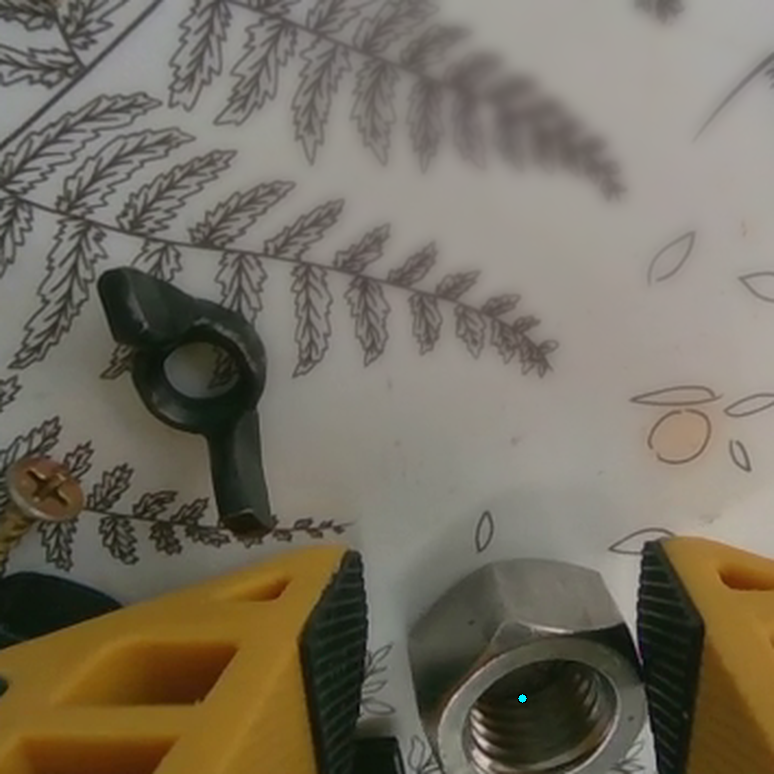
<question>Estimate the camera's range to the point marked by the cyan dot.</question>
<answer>3.8 inches</answer>
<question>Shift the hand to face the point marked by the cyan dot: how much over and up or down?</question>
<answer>right: 0.1 inches, then down: 0.6 inches</answer>
